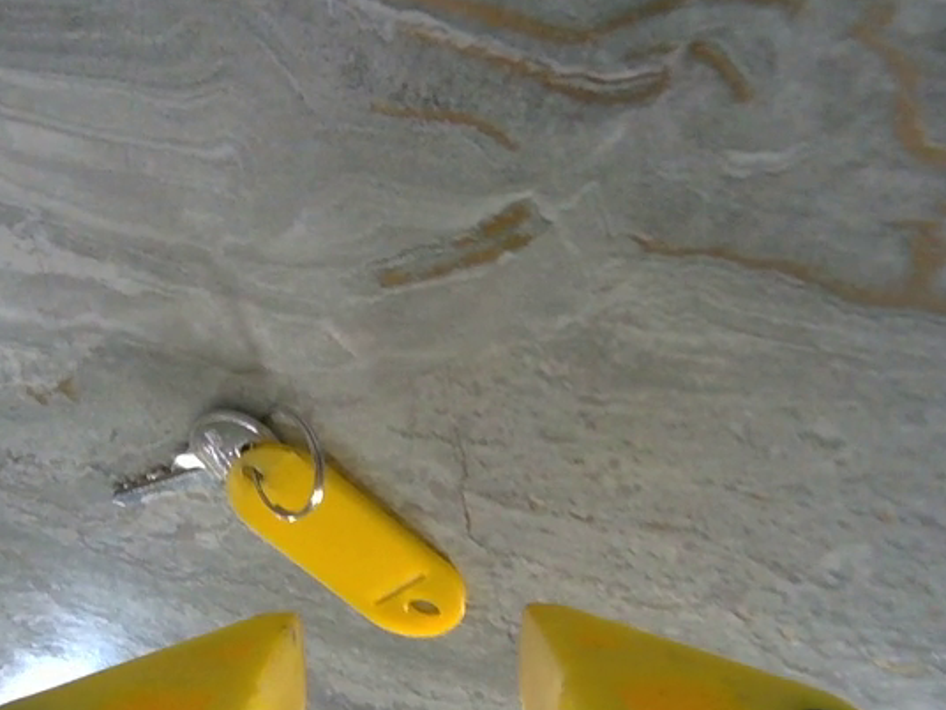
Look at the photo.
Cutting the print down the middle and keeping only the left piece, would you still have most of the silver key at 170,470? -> yes
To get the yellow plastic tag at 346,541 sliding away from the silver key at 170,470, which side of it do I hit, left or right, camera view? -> left
